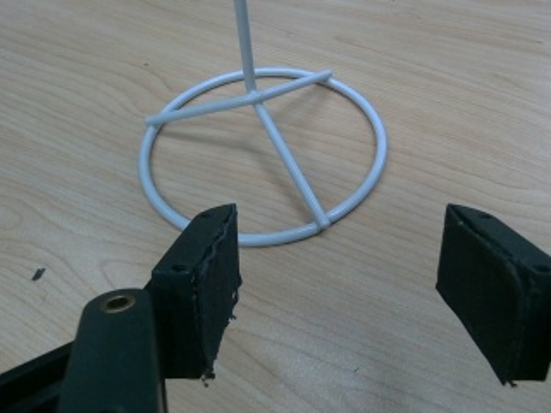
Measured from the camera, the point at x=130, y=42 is 29.4 centimeters away.
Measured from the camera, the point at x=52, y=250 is 18.3 centimeters away.
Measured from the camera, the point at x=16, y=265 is 18.0 centimeters away.
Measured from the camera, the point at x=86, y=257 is 17.9 centimeters away.
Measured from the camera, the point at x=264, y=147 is 21.3 centimeters away.
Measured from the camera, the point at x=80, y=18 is 32.3 centimeters away.
